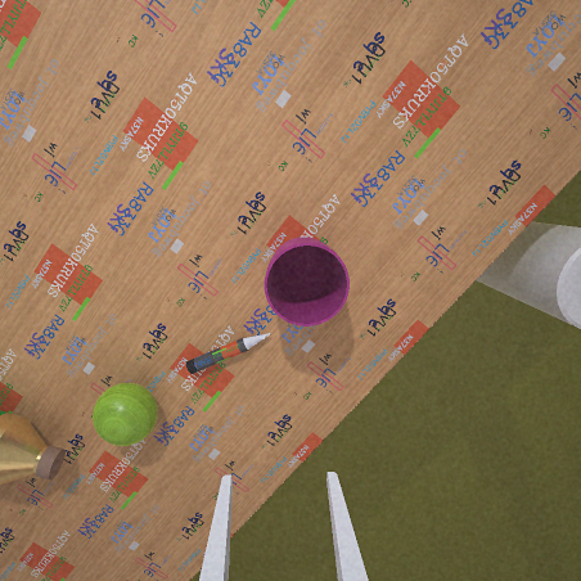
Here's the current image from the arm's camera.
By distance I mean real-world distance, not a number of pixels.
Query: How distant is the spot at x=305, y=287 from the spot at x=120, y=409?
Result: 0.202 meters
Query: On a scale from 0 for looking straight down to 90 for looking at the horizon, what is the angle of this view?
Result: 13°
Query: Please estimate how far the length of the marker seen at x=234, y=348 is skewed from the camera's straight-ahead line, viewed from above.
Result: 69°
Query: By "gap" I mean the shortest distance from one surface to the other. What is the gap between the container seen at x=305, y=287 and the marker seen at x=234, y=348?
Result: 0.037 meters
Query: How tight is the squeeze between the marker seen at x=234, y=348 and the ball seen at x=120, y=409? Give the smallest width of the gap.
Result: 0.042 meters
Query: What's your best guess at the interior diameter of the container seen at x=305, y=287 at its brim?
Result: 0.062 meters
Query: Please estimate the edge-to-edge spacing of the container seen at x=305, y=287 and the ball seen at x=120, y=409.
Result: 0.155 meters
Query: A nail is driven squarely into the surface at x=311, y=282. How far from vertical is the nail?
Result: 0°
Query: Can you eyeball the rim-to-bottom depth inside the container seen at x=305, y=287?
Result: 0.068 meters
